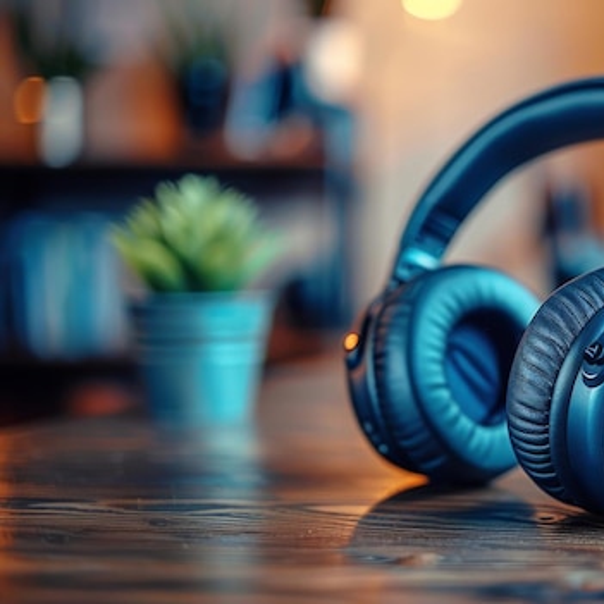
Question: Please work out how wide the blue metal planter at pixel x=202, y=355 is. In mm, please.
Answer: 81

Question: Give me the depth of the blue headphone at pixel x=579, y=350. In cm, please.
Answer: 67.5

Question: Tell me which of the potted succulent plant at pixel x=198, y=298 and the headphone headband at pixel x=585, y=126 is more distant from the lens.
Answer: potted succulent plant

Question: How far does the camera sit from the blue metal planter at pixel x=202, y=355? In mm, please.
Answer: 956

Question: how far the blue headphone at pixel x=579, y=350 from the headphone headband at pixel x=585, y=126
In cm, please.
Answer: 13.1

